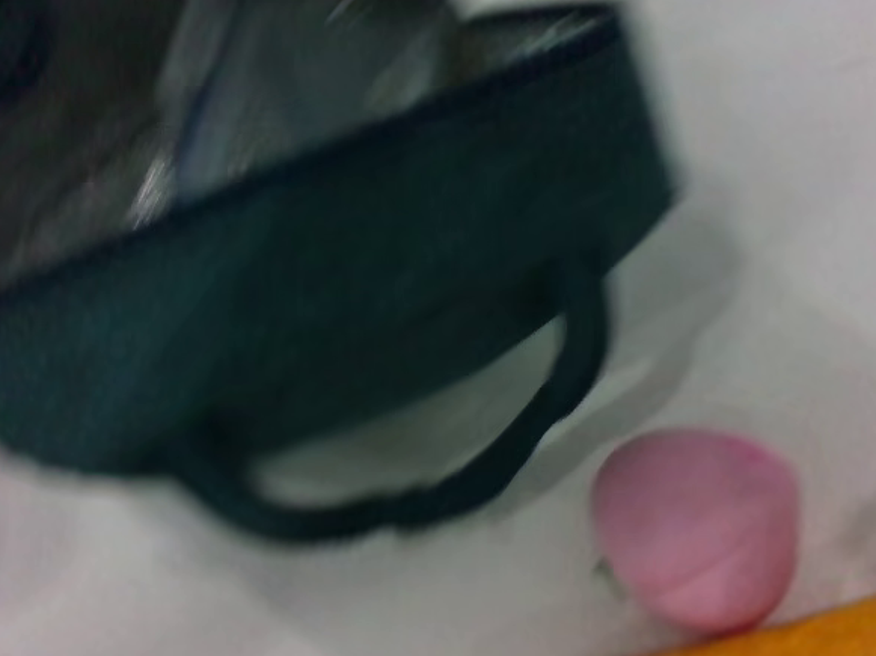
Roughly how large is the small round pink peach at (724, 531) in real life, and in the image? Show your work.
Actual size ≈ 6.3 cm
Opposite edges: (596, 531), (798, 531)
Size in pixels = 798 - 596 = 202 px
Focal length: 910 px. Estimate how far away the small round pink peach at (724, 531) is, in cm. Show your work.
Distance = focal length × actual size / size in pixels = 910 × 6.3 / 202 = 28.4 cm
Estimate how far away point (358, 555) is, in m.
0.346
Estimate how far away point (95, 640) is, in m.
0.351
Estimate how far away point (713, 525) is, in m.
0.286
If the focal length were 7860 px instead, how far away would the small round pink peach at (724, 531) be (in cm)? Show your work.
Distance = focal length × actual size / size in pixels = 7860 × 6.3 / 202 = 245.1 cm
